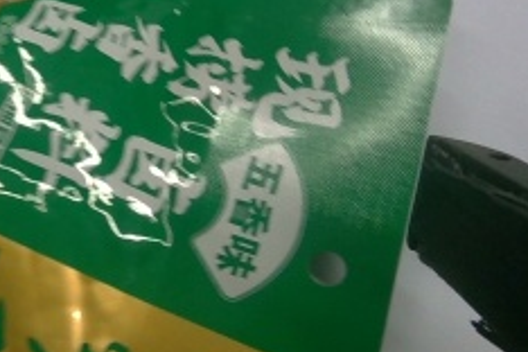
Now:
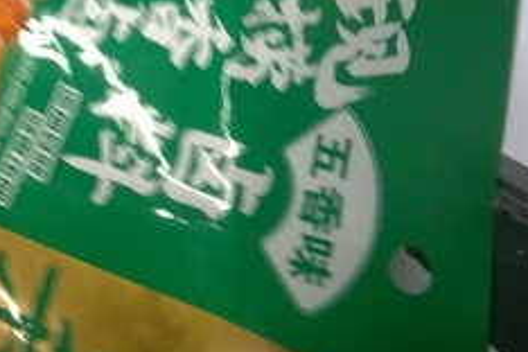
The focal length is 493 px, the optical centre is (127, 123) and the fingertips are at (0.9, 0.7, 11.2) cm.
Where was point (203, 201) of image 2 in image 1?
[141, 198]
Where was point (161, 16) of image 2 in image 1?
[116, 35]
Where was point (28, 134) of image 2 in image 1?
out of view
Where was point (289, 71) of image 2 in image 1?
[228, 100]
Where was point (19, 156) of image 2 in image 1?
out of view
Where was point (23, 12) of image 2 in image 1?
out of view
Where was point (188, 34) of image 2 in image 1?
[138, 54]
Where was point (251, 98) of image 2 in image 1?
[191, 115]
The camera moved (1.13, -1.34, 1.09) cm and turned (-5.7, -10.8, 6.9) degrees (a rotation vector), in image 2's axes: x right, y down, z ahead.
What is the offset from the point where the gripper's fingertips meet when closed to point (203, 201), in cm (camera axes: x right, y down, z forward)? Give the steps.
In image 1: (141, 198)
Lens distortion: small
With the camera's turn undone = (141, 198) rotated by (5.7, 10.8, -6.9) degrees = (241, 142)
Parallax in y = 142 - 201 = -59 px
Pixels from centre = 142 - 123 = 19 px
Depth = (focal length × move down - pixels from centre × move ahead) / parallax = (493 × (-1.34) - 19 × 1.09) / (-59) = (-660.62 - 20.71) / (-59) = -681.33 / (-59) = 11.5 cm
Right of the camera = (x - centre x) × depth / focal length = (203 - 127) × 11.5 / 493 = 1.8 cm
Down from the camera = (y - centre y) × depth / focal length = (201 - 123) × 11.5 / 493 = 1.8 cm
From the fingertips = (right, down, depth) - fingertips = (1.8, 1.8, 11.5) - (0.9, 0.7, 11.2) = (0.9, 1.1, 0.3) cm
Is that point where the fingertips would close? maybe
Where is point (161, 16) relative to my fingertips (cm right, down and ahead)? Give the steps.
In image 1: (116, 35)
Lens distortion: small
With the camera's turn undone = (116, 35) rotated by (5.7, 10.8, -6.9) degrees = (196, -22)
Parallax in y = -22 - 16 = -38 px
Pixels from centre = -22 - 123 = -145 px
Depth = (focal length × move down - pixels from centre × move ahead) / parallax = (493 × (-1.34) - (-145) × 1.09) / (-38) = (-660.62 - (-158.05)) / (-38) = -502.57 / (-38) = 13.2 cm
Right of the camera = (x - centre x) × depth / focal length = (161 - 127) × 13.2 / 493 = 0.9 cm
Down from the camera = (y - centre y) × depth / focal length = (16 - 123) × 13.2 / 493 = -2.9 cm
From the fingertips = (right, down, depth) - fingertips = (0.9, -2.9, 13.2) - (0.9, 0.7, 11.2) = (0.0, -3.6, 2.0) cm
Is that point where the fingertips would close? no
